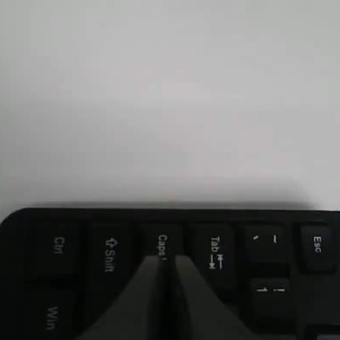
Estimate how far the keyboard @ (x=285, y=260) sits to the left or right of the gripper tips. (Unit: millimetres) Right 43 millimetres.
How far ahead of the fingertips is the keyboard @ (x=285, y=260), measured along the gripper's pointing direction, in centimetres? 3 centimetres.
